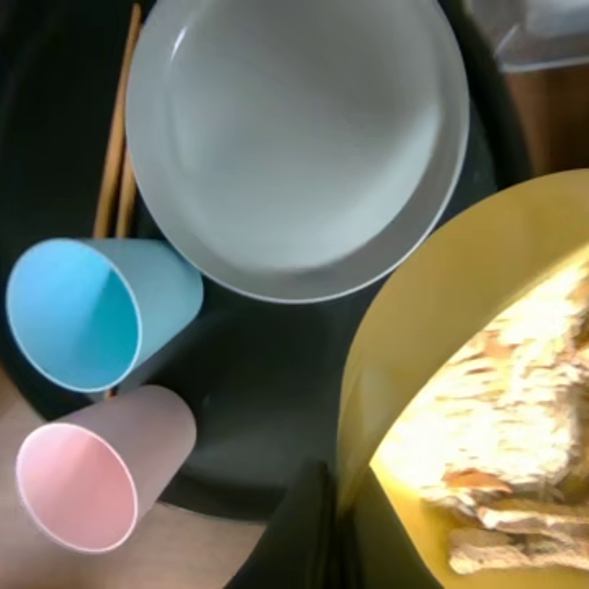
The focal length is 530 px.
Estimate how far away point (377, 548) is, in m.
0.063
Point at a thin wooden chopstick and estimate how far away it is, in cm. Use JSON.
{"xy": [116, 139], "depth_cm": 32.5}
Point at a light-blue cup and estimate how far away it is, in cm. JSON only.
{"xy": [102, 293], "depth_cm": 31.5}
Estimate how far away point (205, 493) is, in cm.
36.2
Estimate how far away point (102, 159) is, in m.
0.334
